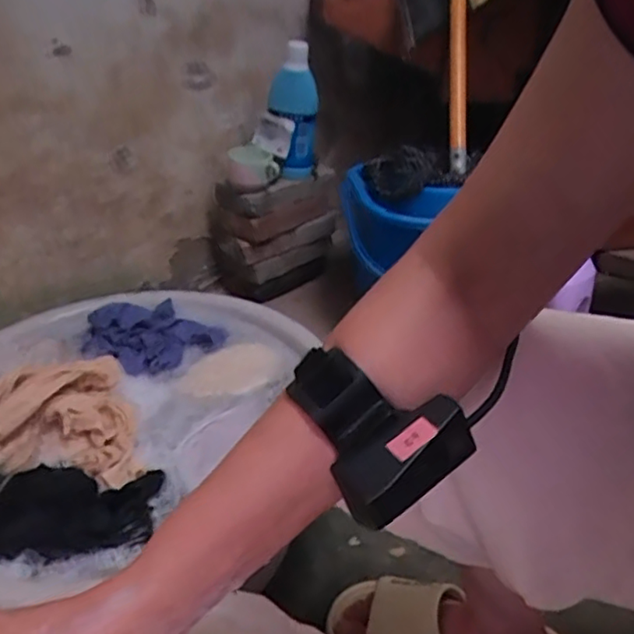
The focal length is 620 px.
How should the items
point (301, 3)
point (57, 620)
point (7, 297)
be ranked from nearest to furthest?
point (57, 620) < point (7, 297) < point (301, 3)

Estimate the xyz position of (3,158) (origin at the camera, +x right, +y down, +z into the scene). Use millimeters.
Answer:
(-462, -234, 920)

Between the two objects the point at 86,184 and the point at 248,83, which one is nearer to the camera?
the point at 86,184

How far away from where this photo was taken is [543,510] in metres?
0.384

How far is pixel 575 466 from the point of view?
38.3 centimetres

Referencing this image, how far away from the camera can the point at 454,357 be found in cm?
32.8

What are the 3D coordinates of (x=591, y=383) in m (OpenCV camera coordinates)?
(0.171, 0.041, 0.388)

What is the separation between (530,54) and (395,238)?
56.7 centimetres

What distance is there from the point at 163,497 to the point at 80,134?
690 millimetres

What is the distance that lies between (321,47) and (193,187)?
440mm

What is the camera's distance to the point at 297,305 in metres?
1.333

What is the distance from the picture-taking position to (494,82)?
123.6cm

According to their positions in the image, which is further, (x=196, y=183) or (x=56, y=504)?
(x=196, y=183)

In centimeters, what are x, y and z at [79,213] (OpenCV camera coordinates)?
(-41.3, -18.1, 108.7)

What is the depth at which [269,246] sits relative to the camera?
1.289m

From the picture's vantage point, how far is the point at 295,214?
4.303 feet

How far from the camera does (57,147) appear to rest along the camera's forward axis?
101.6cm

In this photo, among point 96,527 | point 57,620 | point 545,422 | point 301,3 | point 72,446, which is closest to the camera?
point 57,620

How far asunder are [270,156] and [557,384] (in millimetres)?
910

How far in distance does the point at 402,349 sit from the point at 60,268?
93.3 cm

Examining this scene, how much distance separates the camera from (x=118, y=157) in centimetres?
112.7

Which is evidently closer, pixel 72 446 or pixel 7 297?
pixel 72 446
